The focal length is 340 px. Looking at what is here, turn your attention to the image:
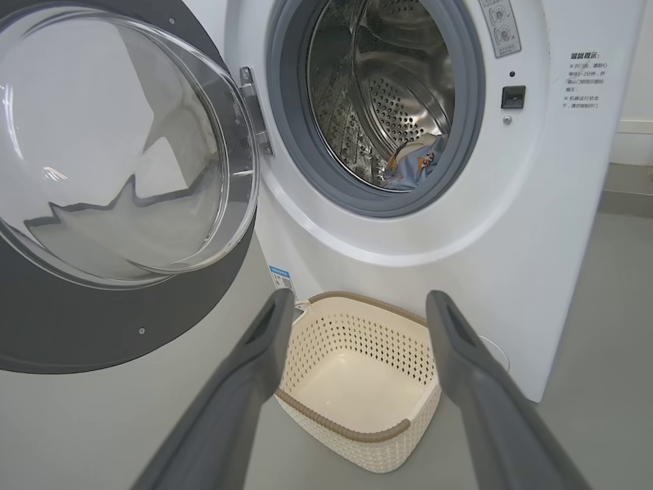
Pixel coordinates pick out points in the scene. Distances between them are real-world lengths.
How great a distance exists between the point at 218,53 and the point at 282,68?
0.291ft

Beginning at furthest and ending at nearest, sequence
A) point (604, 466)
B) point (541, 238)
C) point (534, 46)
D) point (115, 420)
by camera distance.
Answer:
point (115, 420) > point (604, 466) > point (541, 238) > point (534, 46)

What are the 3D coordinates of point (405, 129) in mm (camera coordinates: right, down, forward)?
(168, -243, 693)

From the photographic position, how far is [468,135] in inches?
13.88

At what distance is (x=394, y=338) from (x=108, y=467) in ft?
1.633

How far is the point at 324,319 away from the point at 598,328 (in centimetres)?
50.1

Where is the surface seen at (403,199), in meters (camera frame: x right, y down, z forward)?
(0.107, -0.062, 0.454)

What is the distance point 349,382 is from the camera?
59.1 centimetres

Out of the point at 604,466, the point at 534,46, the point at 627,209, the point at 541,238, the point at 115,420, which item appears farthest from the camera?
the point at 627,209

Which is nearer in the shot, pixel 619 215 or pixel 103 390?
pixel 103 390

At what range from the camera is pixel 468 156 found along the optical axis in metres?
0.370

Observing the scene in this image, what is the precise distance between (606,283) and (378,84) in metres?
0.640

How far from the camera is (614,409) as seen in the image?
1.459ft

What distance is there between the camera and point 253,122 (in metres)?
0.513

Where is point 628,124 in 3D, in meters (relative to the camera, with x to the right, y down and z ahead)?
(0.770, -0.309, 0.777)

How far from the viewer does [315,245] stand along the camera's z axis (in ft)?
1.948

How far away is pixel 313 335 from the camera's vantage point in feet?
1.998

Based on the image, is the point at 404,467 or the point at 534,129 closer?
the point at 534,129

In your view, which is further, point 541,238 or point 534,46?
point 541,238

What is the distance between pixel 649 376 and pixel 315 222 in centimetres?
58.8

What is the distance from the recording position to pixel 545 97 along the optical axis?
288 mm

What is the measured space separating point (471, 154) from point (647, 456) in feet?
1.488

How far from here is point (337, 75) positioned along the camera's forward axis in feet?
2.162
